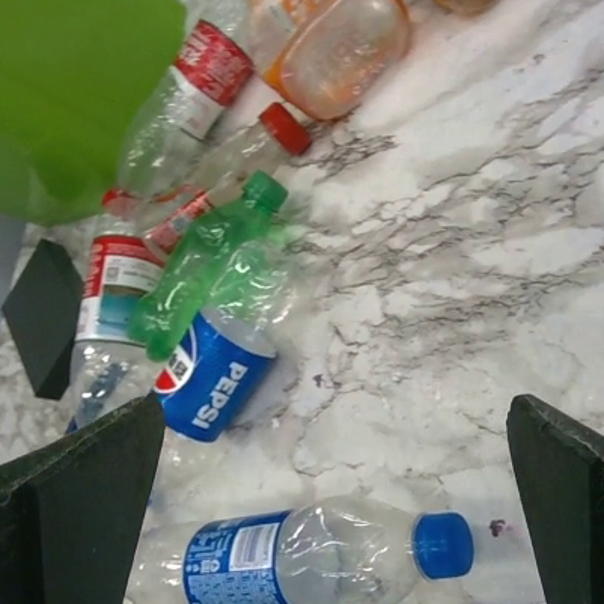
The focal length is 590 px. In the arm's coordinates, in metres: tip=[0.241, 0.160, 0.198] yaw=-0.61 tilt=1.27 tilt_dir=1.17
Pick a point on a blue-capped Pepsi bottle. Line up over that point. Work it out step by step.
Blue-capped Pepsi bottle: pixel (345, 556)
Going straight down, the gripper lands at: (561, 472)
Error right in the picture ~ -0.100 m
Error up in the picture ~ -0.039 m
Picture right, in the arm's axes = (cos(yaw), sin(yaw)) = (cos(-0.61), sin(-0.61)) = (0.820, -0.573)
Picture up, in the arm's axes = (-sin(yaw), cos(yaw)) = (0.573, 0.820)
Move = error right * picture right + error up * picture up = -0.100 * (0.820, -0.573) + (-0.039) * (0.573, 0.820) = (-0.104, 0.025) m
Target = tip + move = (0.241, 0.160) + (-0.104, 0.025) = (0.137, 0.185) m
Distance to move = sqrt((-0.104)**2 + 0.025**2) = 0.107 m
Already lined up (within 0.02 m)? 0.107 >= 0.02, so no
